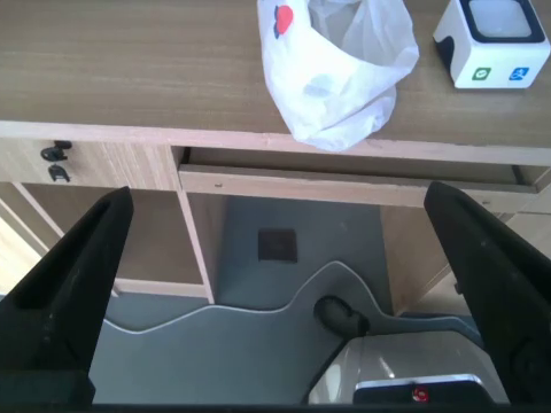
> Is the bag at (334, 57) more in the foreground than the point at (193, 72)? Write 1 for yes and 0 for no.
1
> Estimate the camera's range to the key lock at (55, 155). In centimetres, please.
Roughly 47.2 centimetres.
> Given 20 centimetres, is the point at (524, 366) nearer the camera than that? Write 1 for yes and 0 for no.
1
